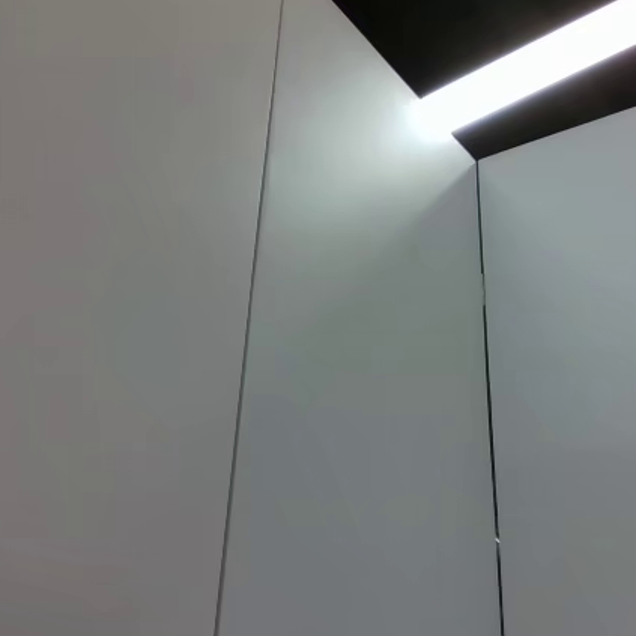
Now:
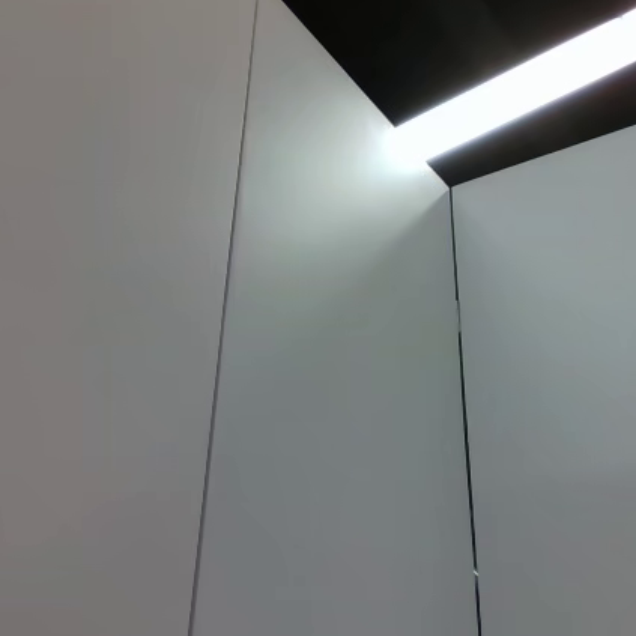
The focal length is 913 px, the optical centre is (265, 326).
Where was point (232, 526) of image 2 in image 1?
[257, 497]
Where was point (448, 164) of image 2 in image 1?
[475, 136]
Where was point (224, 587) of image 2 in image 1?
[250, 555]
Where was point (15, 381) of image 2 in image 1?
[50, 356]
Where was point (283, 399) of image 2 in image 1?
[308, 373]
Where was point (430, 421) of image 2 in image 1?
[454, 395]
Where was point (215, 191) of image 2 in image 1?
[242, 169]
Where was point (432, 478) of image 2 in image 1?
[454, 451]
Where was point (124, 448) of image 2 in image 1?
[153, 421]
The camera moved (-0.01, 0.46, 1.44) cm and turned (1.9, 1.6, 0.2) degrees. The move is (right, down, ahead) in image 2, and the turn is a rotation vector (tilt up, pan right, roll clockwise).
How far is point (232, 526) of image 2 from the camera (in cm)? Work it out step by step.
In image 1: (257, 497)
Lens distortion: small
With the camera's turn undone = (257, 497) rotated by (-1.9, -1.6, -0.2) degrees = (232, 529)
Disparity in y = 529 - 526 = 3 px, too small to triangulate
Depth ~ 64.6 cm
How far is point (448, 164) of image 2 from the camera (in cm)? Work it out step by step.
In image 1: (475, 136)
Lens distortion: small
With the camera's turn undone = (475, 136) rotated by (-1.9, -1.6, -0.2) degrees = (446, 168)
Disparity in y = 168 - 164 = 4 px, too small to triangulate
Depth ~ 361.9 cm
